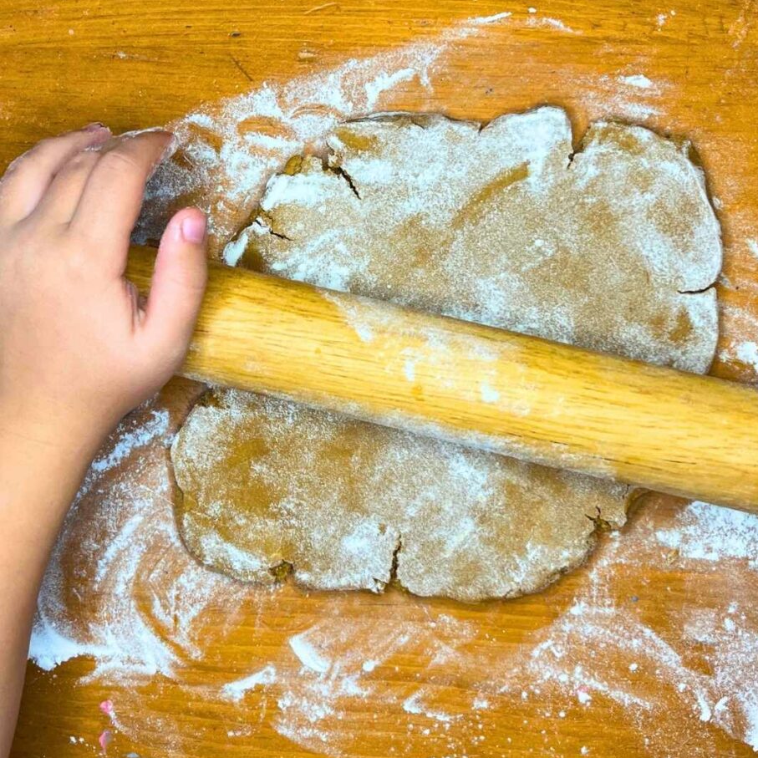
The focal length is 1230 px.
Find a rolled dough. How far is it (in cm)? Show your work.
Location: (471, 266)
Edges: (249, 578), (638, 129)
Span in the image = √((638 − 249)² + (578 − 129)²) = 594 px
True span ≈ 21.0 cm
Distance = focal length × true span ÷ span in the image = 1230 × 21.0 ÷ 594 = 43.5 cm
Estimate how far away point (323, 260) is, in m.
0.439
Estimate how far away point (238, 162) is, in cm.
45.5
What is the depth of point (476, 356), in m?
0.390
